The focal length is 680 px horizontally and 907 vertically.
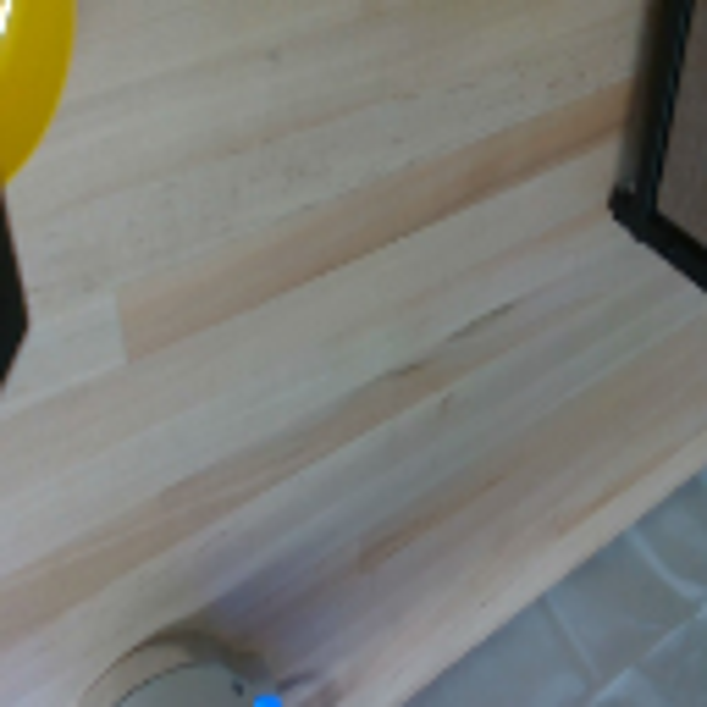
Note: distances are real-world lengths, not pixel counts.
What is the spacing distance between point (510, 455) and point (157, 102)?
388mm

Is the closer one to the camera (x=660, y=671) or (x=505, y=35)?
(x=505, y=35)

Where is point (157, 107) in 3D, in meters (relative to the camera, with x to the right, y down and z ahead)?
(-0.094, -0.088, 0.329)

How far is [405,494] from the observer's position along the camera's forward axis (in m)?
0.54

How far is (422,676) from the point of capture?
2.167 ft

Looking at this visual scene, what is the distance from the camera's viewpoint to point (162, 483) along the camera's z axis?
40.5 cm

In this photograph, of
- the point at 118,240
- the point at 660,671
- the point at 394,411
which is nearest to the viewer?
the point at 118,240

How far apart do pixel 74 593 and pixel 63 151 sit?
19.8cm

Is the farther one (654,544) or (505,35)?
(654,544)

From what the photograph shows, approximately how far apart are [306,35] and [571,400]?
380 mm

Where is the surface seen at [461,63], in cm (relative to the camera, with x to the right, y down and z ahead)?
(6.3, -12.7, 40.2)

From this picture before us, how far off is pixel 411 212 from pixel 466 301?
8.4 centimetres

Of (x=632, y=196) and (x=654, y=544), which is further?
(x=654, y=544)

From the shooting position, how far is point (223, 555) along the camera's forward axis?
451 millimetres

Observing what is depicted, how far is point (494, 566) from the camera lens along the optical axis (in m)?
0.66

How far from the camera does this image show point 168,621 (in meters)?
0.45

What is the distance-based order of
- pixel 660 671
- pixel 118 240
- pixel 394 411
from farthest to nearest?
pixel 660 671 > pixel 394 411 > pixel 118 240

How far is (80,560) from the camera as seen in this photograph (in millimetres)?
394

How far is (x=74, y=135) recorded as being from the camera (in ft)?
1.01

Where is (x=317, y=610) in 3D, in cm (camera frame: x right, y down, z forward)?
(-2.9, 15.1, 53.4)

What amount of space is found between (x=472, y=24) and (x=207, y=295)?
19.1 centimetres

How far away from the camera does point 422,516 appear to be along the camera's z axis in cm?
56.1

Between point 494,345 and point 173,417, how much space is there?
250 mm
